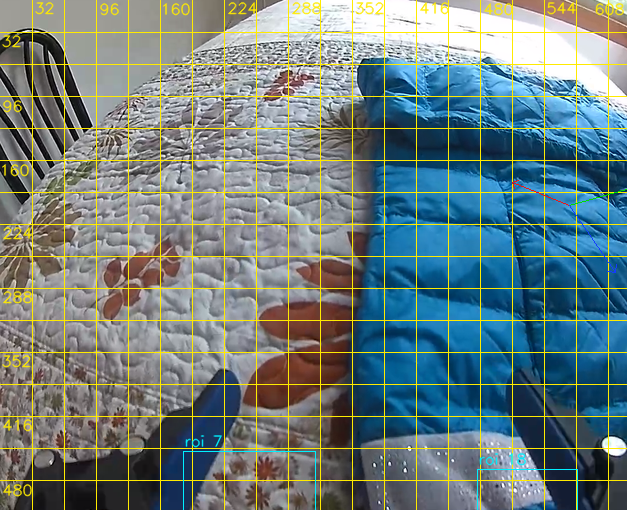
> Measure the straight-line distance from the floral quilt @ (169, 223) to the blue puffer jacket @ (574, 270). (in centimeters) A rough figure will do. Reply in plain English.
About 31 centimetres, straight-line.
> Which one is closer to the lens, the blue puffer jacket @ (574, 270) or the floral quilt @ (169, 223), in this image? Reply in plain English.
The blue puffer jacket is the nearer one.
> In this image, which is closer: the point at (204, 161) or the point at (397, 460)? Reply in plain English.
the point at (397, 460)
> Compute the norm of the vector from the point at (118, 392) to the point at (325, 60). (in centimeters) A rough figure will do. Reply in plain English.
It comes to 52 centimetres.
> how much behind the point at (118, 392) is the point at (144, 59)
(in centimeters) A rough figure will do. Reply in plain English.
95 centimetres farther.
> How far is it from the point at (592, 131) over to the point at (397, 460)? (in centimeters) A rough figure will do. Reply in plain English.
Best guess: 38 centimetres.
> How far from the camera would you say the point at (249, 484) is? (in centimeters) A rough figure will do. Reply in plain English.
Maybe 15 centimetres.
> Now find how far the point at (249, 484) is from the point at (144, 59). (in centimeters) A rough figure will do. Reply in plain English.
Around 149 centimetres.
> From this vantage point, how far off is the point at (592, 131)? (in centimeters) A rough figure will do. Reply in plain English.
I'd say 28 centimetres.
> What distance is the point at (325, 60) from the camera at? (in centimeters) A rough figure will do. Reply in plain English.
Close to 50 centimetres.
